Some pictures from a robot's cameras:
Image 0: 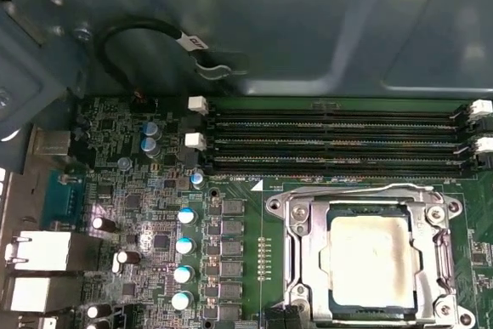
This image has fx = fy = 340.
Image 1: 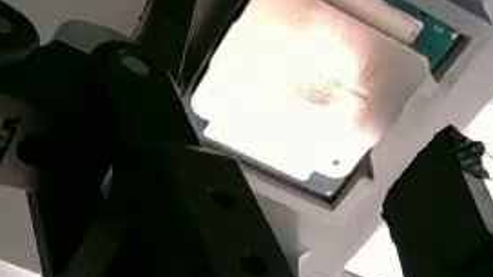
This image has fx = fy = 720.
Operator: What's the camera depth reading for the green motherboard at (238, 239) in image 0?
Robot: 6.7 inches.
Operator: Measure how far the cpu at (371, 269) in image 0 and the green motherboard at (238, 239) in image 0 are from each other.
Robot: 2.6 inches.
